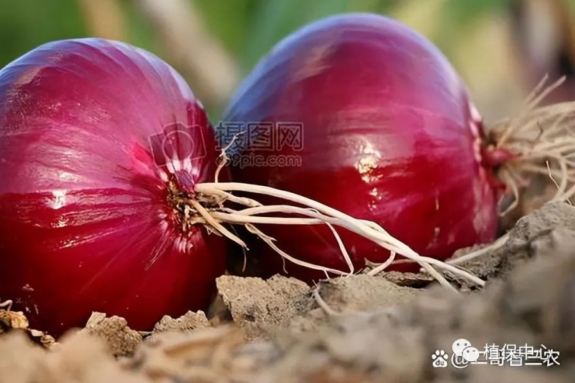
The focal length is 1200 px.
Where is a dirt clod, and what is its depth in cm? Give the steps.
Position in the image: (263, 301)
Edge pixels: (221, 298), (309, 305)
Span in pixels = √((309 - 221)² + (305 - 298)²) = 88 px
Real span ≈ 2.3 cm
Distance = focal length · real span / span in pixels = 1200 · 2.3 / 88 = 31.4 cm
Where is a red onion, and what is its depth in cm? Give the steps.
Position in the image: (368, 143)
Edge pixels: (243, 82), (495, 204)
Span in pixels = √((495 - 243)² + (204 - 82)²) = 280 px
Real span ≈ 8.1 cm
Distance = focal length · real span / span in pixels = 1200 · 8.1 / 280 = 34.7 cm
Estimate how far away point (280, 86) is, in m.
0.355
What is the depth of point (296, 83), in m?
0.352
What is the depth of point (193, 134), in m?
0.332
